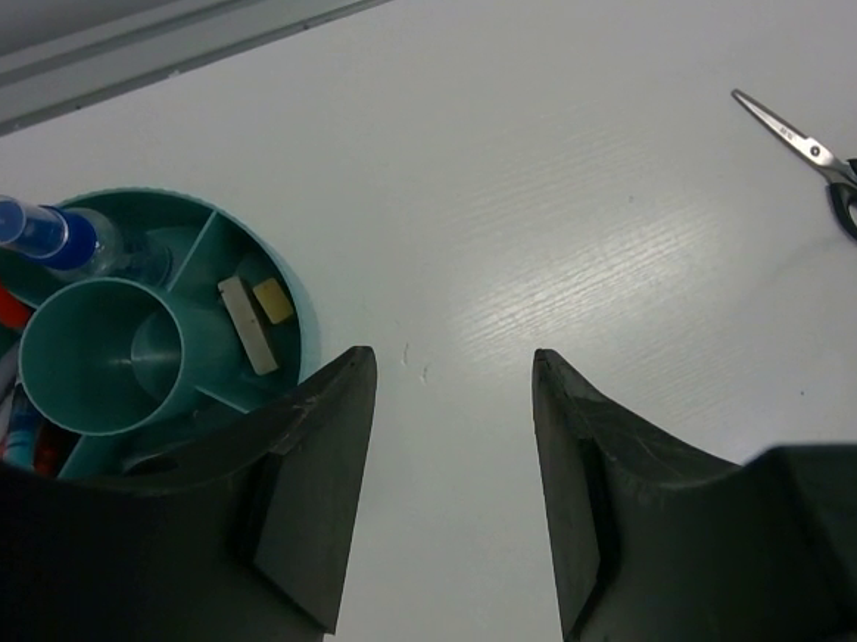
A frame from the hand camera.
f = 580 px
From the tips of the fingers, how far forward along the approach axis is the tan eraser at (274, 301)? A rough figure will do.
10 centimeters.
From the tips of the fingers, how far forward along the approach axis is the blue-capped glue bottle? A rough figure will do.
6 centimeters.
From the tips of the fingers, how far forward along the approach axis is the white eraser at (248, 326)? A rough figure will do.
9 centimeters.
